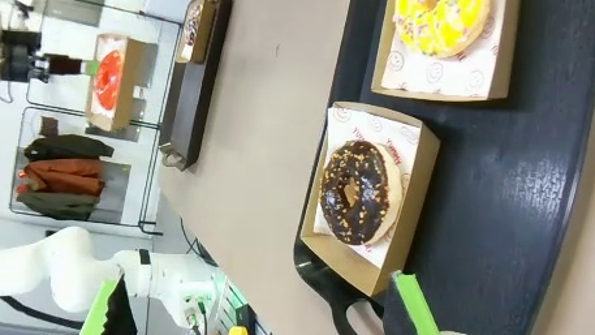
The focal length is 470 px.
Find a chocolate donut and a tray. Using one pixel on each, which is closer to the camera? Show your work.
Chocolate donut: pixel (359, 197), depth ≈ 39.4 cm
Tray: pixel (501, 190), depth ≈ 29.7 cm
Depths: 29.7 < 39.4
Answer: tray
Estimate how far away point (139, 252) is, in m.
1.115
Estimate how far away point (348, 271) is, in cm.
40.7
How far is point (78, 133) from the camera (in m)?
4.198
